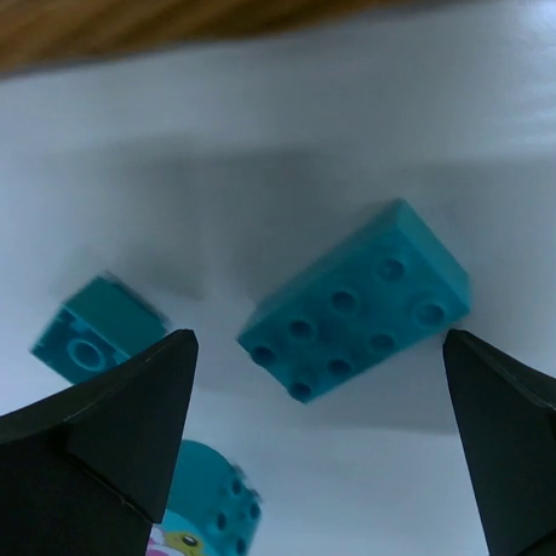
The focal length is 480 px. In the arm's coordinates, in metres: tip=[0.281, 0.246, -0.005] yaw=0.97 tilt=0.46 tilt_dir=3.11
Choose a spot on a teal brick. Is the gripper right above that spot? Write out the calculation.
Teal brick: at (356, 299)
Where the gripper would land: (319, 340)
Error right in the picture ≈ 0.013 m
Error up in the picture ≈ 0.021 m
Picture right, in the arm's axes = (cos(yaw), sin(yaw)) = (cos(0.97), sin(0.97)) = (0.565, 0.825)
Picture up, in the arm's axes = (-sin(yaw), cos(yaw)) = (-0.825, 0.565)
Move = error right × picture right + error up × picture up = 0.013 × (0.565, 0.825) + 0.021 × (-0.825, 0.565) = (-0.010, 0.023) m
Target = tip + move = (0.281, 0.246) + (-0.010, 0.023) = (0.271, 0.269) m
Length of the move = √((-0.010)² + 0.023²) = 0.025 m
Lined up (within 0.02 m)? 0.025 ≥ 0.02, so no
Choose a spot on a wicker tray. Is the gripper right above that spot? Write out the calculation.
Wicker tray: at (115, 11)
Where the gripper would land: (319, 340)
Error right in the picture ≈ -0.014 m
Error up in the picture ≈ 0.089 m
Picture right, in the arm's axes = (cos(yaw), sin(yaw)) = (cos(0.97), sin(0.97)) = (0.565, 0.825)
Picture up, in the arm's axes = (-sin(yaw), cos(yaw)) = (-0.825, 0.565)
Move = error right × picture right + error up × picture up = -0.014 × (0.565, 0.825) + 0.089 × (-0.825, 0.565) = (-0.081, 0.039) m
Target = tip + move = (0.281, 0.246) + (-0.081, 0.039) = (0.200, 0.285) m
Length of the move = √((-0.081)² + 0.039²) = 0.090 m
Lined up (within 0.02 m)? 0.090 ≥ 0.02, so no
